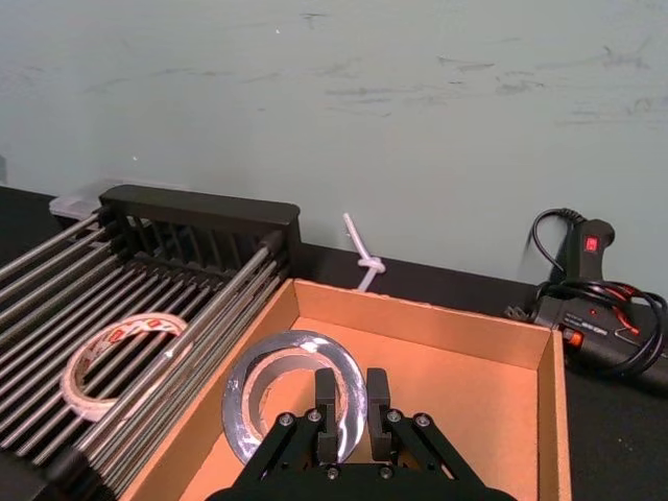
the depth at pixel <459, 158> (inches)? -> ~13.4 in
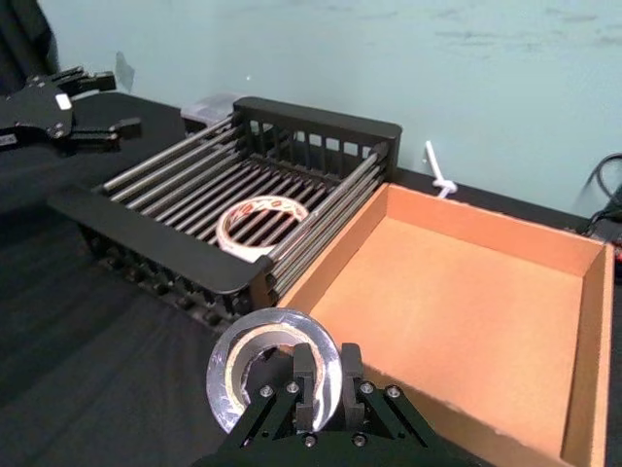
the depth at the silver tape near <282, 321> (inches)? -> ~7.5 in
